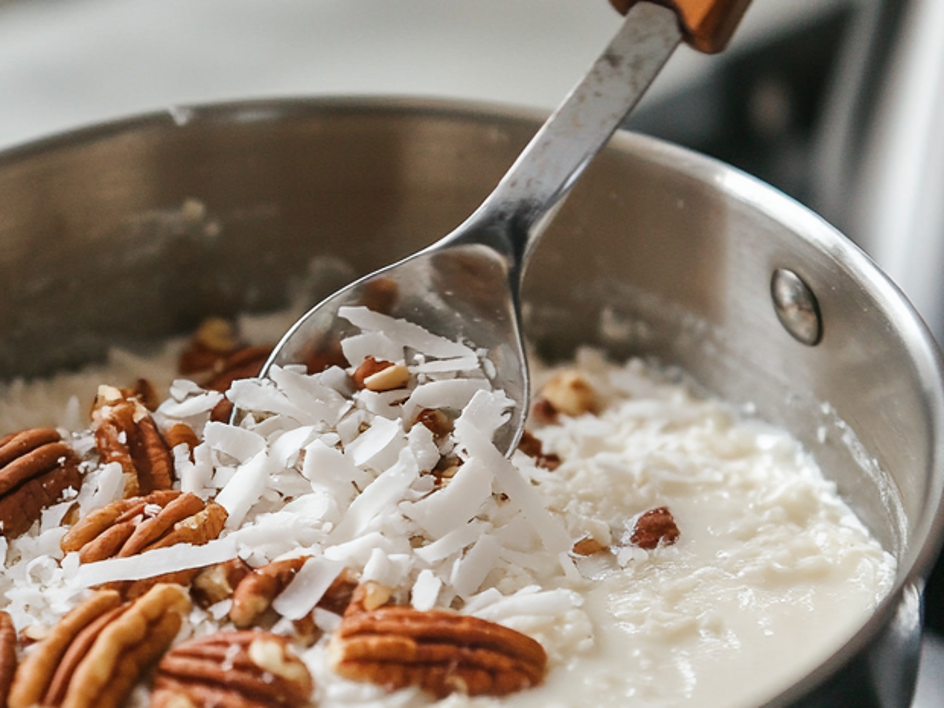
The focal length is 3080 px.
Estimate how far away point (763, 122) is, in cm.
67.8
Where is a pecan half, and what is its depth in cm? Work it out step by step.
Position in the image: (437, 653)
Edges: (335, 641), (548, 663)
Size in pixels = √((548 - 335)² + (663 - 641)²) = 214 px
Actual size ≈ 3.3 cm
Depth = focal length · actual size / size in pixels = 3080 · 3.3 / 214 = 47.5 cm
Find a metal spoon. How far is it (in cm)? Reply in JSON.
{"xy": [656, 19], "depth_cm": 50.4}
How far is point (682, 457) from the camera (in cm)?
54.5
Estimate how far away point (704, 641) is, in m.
0.494
